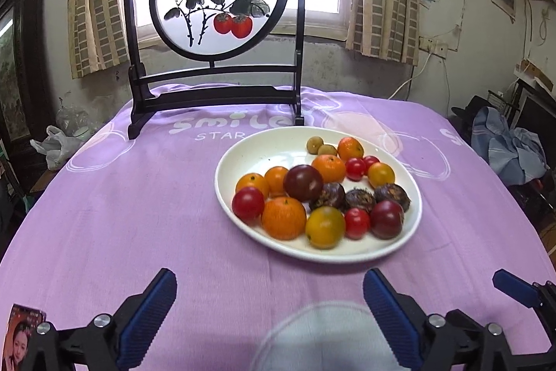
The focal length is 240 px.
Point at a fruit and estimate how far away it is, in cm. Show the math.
Location: (304, 183)
Edges: (286, 174), (321, 191)
Apparent size = √((321 - 286)² + (191 - 174)²) = 39 px
Actual size ≈ 4.0 cm
Distance from the camera = focal length · actual size / apparent size = 240 · 4.0 / 39 = 24.6 cm
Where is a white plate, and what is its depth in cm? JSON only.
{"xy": [414, 222], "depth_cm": 22.0}
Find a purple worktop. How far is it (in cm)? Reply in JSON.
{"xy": [137, 203], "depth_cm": 28.0}
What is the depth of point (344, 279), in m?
0.213
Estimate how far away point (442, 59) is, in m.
0.808
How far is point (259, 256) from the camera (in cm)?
23.2
